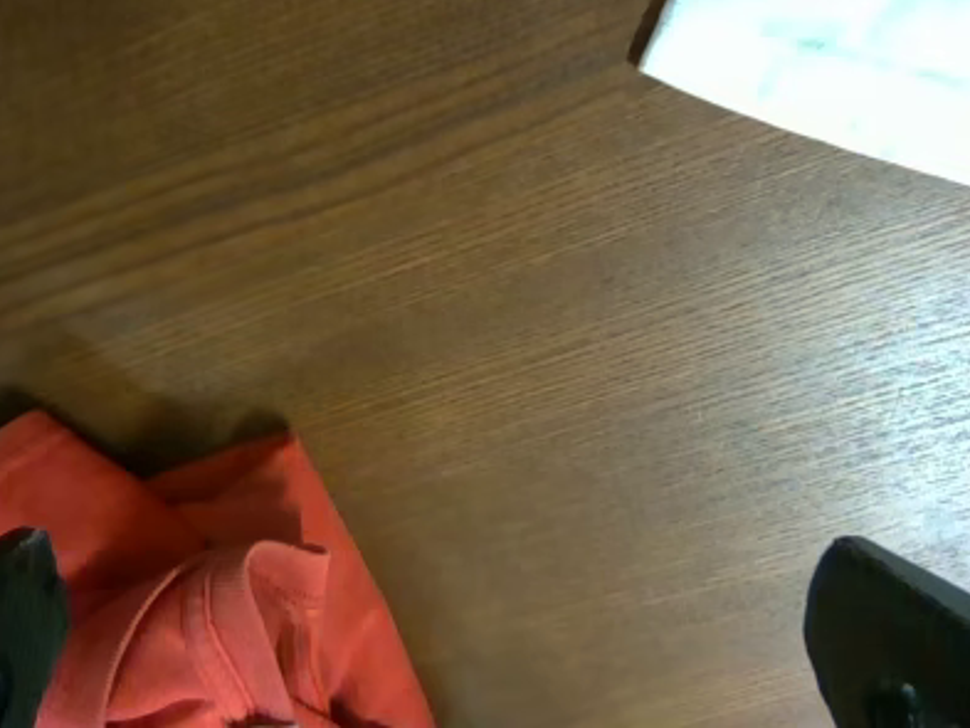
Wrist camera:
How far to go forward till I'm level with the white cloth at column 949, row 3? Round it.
17 cm
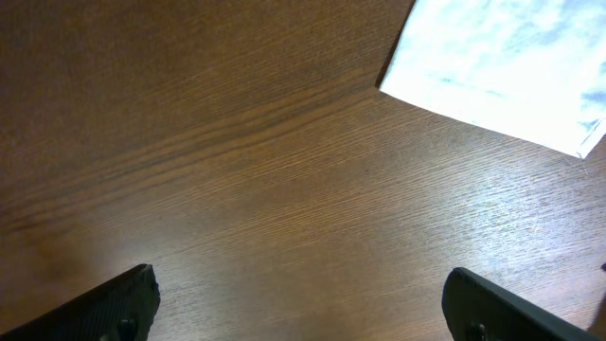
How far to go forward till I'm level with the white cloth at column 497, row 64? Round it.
17 cm
